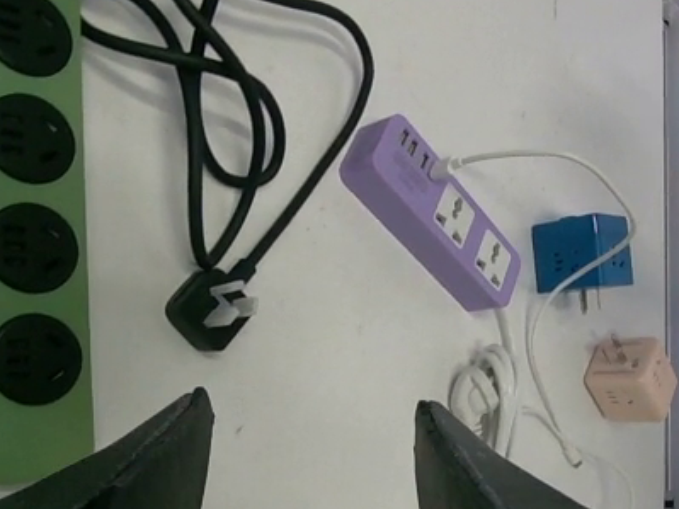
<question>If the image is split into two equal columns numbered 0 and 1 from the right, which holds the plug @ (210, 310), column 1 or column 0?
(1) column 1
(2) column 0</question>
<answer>1</answer>
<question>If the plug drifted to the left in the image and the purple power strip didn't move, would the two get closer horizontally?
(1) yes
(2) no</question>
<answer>2</answer>
